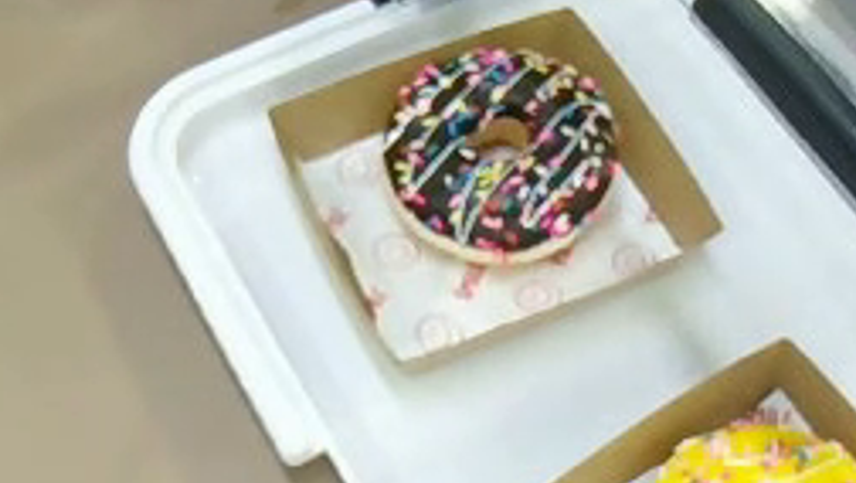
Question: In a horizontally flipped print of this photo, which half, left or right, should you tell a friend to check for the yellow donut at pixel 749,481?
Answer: left

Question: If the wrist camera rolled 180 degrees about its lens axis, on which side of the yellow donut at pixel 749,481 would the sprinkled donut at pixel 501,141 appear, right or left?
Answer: right

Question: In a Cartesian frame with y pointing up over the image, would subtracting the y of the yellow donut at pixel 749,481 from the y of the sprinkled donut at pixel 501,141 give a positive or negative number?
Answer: positive

